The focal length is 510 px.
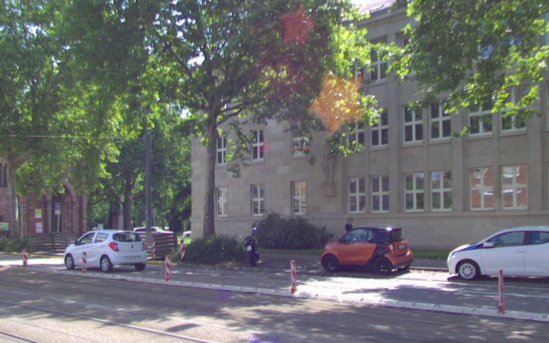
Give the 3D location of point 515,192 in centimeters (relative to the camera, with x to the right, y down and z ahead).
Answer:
(1339, 118, 2921)

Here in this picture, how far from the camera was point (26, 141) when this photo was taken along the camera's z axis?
31182 mm

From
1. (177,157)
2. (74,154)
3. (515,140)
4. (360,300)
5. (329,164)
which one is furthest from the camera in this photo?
(177,157)

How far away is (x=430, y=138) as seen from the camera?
26539mm

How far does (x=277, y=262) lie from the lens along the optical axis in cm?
2086

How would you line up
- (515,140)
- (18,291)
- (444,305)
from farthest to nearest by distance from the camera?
1. (515,140)
2. (18,291)
3. (444,305)

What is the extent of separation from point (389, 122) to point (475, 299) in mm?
18019

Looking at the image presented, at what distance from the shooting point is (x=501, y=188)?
79.3ft

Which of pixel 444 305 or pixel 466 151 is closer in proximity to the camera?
pixel 444 305

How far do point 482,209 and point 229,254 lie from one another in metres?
12.4

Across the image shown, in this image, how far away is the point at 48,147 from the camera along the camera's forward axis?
121ft

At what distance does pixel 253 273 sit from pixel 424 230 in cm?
1162

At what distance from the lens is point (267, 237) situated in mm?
27700

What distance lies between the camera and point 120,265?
16.5 m

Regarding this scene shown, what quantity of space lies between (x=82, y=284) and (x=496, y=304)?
1009cm

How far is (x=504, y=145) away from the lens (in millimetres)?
24261

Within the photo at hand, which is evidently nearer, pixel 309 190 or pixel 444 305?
pixel 444 305

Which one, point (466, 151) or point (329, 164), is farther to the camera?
point (329, 164)

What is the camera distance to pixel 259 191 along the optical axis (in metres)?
32.9

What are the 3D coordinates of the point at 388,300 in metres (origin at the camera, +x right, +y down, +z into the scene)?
(2.07, 2.29, 9.25)

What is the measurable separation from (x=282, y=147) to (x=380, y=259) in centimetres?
1655

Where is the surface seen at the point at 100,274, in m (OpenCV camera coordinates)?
(-6.10, 3.50, 17.15)

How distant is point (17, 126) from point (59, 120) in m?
3.17
